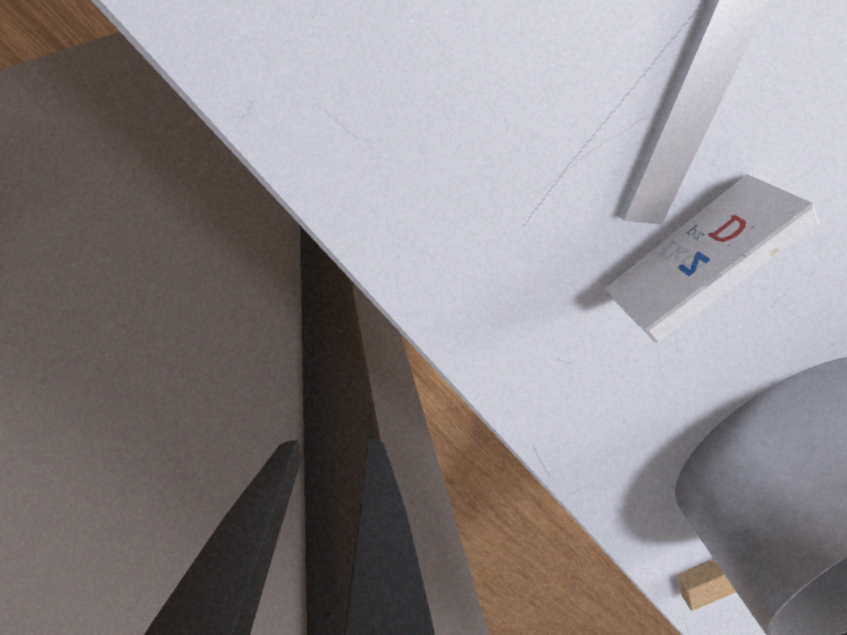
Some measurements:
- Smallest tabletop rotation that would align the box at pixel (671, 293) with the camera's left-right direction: 43 deg
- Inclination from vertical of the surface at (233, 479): 0 deg
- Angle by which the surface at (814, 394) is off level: 88 deg
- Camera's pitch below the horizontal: 53 deg
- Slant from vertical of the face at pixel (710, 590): 90 deg
